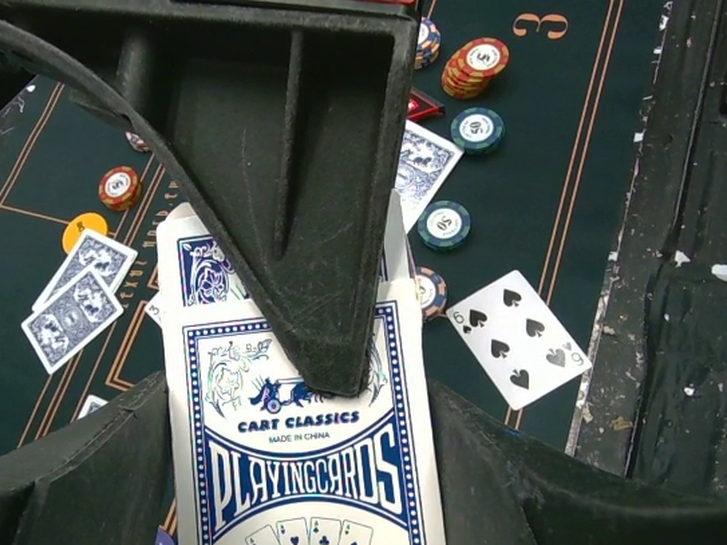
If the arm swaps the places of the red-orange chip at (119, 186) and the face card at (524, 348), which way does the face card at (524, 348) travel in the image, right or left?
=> Left
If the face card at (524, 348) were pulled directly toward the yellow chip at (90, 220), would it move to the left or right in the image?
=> Left
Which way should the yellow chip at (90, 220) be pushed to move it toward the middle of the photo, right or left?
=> Right
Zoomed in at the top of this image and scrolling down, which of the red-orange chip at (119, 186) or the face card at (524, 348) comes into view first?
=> The red-orange chip
